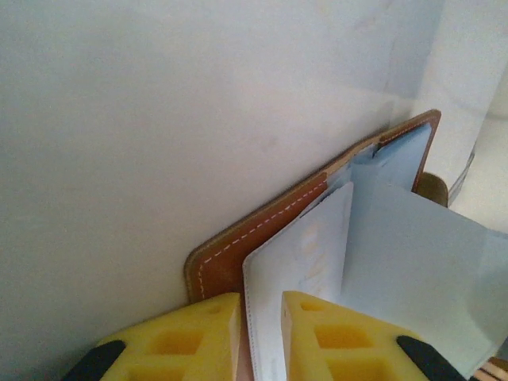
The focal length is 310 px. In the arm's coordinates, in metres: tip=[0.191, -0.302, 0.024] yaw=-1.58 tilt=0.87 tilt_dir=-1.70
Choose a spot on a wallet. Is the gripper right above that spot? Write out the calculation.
Wallet: pixel (262, 230)
Where the gripper would land: (258, 305)
Offset right in the image ≈ 0.006 m
Offset up in the image ≈ 0.023 m
Image right, in the arm's axes = (cos(yaw), sin(yaw)) = (cos(-1.58), sin(-1.58)) = (-0.009, -1.000)
Image up, in the arm's axes = (-sin(yaw), cos(yaw)) = (1.000, -0.009)
Move = offset right · image right + offset up · image up = 0.006 · (-0.009, -1.000) + 0.023 · (1.000, -0.009) = (0.023, -0.006) m
Target = tip + move = (0.191, -0.302) + (0.023, -0.006) = (0.214, -0.308) m
Length of the move = √(0.023² + (-0.006)²) = 0.024 m
Lined up (within 0.02 m)? 0.024 ≥ 0.02, so no
